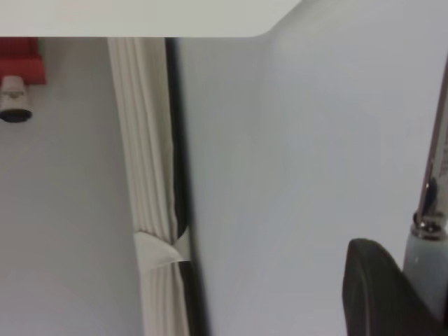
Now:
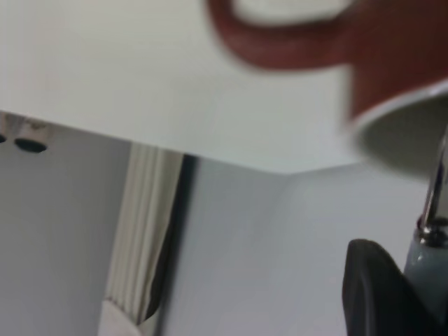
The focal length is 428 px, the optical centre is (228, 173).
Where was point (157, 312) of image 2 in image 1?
[187, 230]
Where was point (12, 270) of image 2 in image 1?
[41, 238]
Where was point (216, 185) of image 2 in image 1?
[204, 86]
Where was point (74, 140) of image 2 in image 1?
[56, 100]
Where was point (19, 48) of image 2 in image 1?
out of view
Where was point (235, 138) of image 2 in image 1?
out of view
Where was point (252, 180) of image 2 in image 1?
[235, 61]
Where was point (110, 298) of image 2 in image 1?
[140, 230]
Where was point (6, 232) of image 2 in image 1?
[23, 205]
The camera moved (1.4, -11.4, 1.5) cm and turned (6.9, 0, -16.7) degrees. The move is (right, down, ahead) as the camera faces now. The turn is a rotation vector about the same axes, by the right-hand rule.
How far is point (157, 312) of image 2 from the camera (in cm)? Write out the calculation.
In image 1: (187, 230)
Lens distortion: small
Corrected for the turn = (187, 230) rotated by (-6.9, 0, 16.7) degrees = (164, 268)
Shift in y = 268 - 312 = -44 px
Pixels from centre = 268 - 173 = 95 px
Depth = (focal length * move down - pixels from centre * move ahead) / shift = (428 * (-11.4) - 95 * 1.5) / (-44) = (-4879.2 - 142.5) / (-44) = -5021.7 / (-44) = 114.1 cm
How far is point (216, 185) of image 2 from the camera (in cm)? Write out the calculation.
In image 1: (204, 86)
Lens distortion: small
Corrected for the turn = (204, 86) rotated by (-6.9, 0, 16.7) degrees = (223, 135)
Shift in y = 135 - 185 = -50 px
Pixels from centre = 135 - 173 = -38 px
Depth = (focal length * move down - pixels from centre * move ahead) / shift = (428 * (-11.4) - (-38) * 1.5) / (-50) = (-4879.2 - (-57)) / (-50) = -4822.2 / (-50) = 96.4 cm
